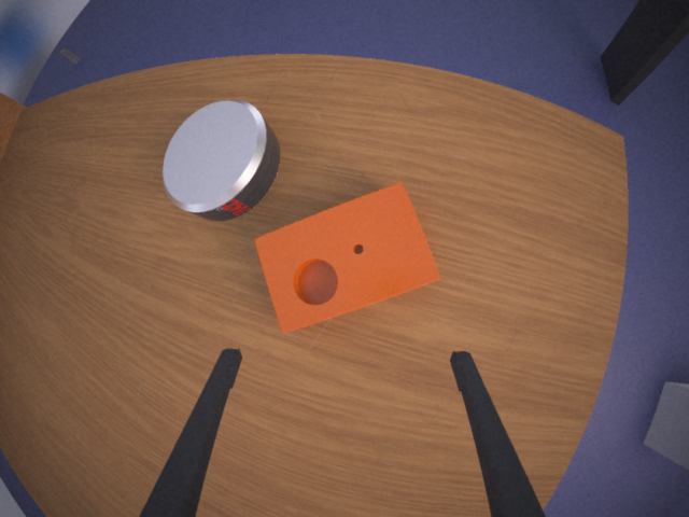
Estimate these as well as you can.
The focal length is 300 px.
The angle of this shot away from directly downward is 11 degrees.
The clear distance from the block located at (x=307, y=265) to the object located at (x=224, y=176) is 2.7 centimeters.
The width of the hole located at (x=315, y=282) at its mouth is 2.5 centimeters.
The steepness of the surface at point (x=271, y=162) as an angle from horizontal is 90 degrees.
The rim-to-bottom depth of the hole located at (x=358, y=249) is 0.6 centimeters.
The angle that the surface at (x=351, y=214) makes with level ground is 0 degrees.
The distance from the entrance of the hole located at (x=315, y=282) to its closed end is 0.9 centimeters.
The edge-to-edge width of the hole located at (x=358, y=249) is 0.5 centimeters.
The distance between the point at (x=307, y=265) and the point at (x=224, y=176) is 7.5 centimeters.
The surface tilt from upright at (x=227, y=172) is 90 degrees.
